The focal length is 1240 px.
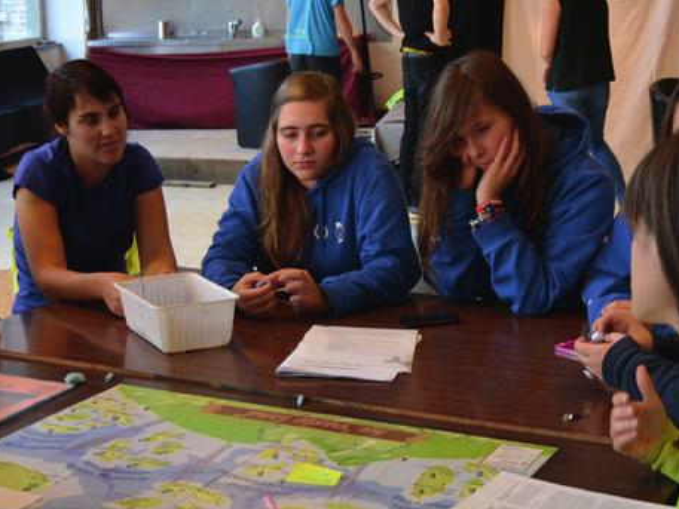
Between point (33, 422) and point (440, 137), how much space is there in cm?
115

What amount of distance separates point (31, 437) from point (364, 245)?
109cm

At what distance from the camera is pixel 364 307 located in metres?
2.58

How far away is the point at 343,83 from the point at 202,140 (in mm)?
1134

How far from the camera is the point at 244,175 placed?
2920 mm

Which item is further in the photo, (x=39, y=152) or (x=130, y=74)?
(x=130, y=74)

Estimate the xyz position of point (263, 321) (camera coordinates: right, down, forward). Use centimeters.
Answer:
(-15, 14, 250)

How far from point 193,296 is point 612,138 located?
187 inches

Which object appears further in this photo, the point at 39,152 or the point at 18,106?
the point at 18,106

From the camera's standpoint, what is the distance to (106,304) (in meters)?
2.64

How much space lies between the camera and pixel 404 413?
76.1 inches

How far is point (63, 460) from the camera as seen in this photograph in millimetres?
1741

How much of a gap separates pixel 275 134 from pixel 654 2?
4286 mm

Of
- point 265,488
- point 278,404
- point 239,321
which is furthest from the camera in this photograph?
point 239,321

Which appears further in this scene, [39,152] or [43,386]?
[39,152]

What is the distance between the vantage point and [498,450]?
69.1 inches

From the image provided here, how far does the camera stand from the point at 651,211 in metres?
1.26

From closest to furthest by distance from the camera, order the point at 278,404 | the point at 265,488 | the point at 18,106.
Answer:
the point at 265,488, the point at 278,404, the point at 18,106

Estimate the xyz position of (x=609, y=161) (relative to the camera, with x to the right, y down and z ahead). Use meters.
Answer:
(1.00, -0.34, 4.56)

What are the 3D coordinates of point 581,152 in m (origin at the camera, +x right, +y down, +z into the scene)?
(0.53, -0.22, 2.69)

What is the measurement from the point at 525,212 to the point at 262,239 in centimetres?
61

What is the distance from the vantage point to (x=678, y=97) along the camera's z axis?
9.49 feet

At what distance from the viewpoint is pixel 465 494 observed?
5.27 feet
